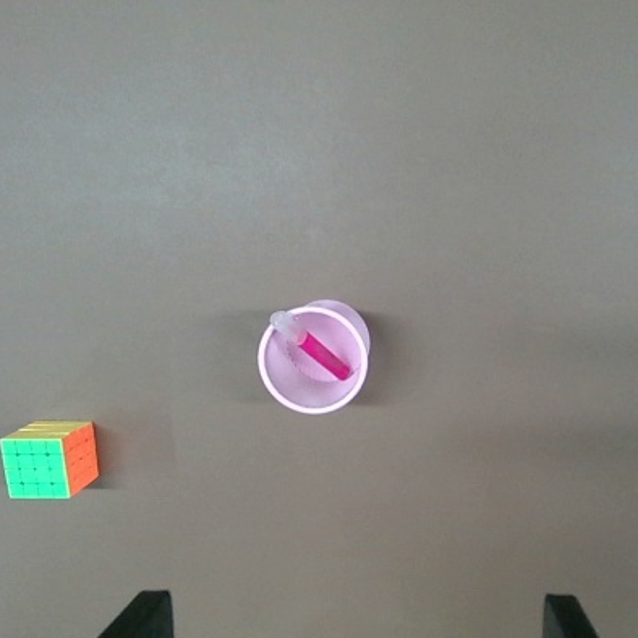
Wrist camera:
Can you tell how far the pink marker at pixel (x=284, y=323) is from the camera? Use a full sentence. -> The pink marker at pixel (x=284, y=323) has a depth from the camera of 494 mm.
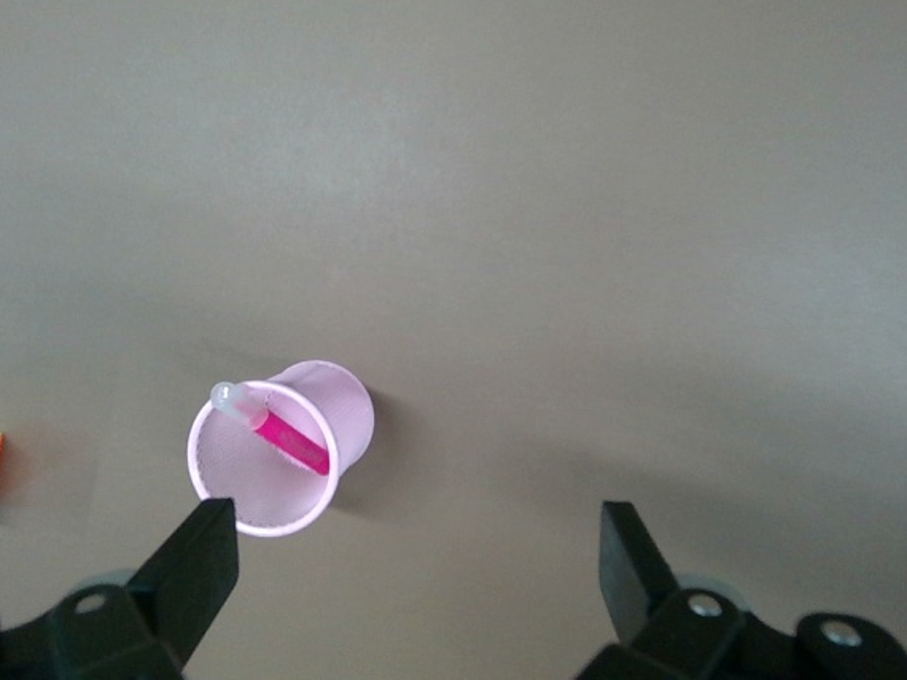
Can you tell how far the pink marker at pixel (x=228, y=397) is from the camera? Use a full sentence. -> The pink marker at pixel (x=228, y=397) has a depth from the camera of 329 mm.
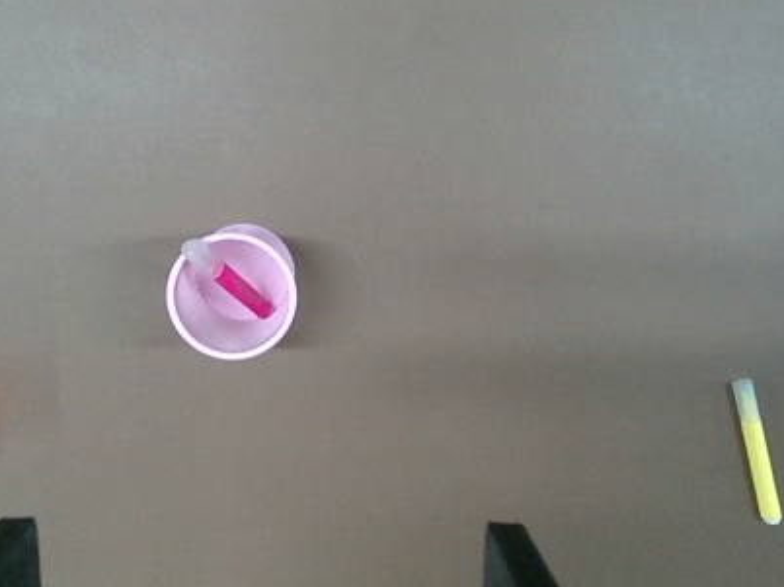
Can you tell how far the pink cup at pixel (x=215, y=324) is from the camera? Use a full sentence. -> The pink cup at pixel (x=215, y=324) has a depth from the camera of 583 mm.
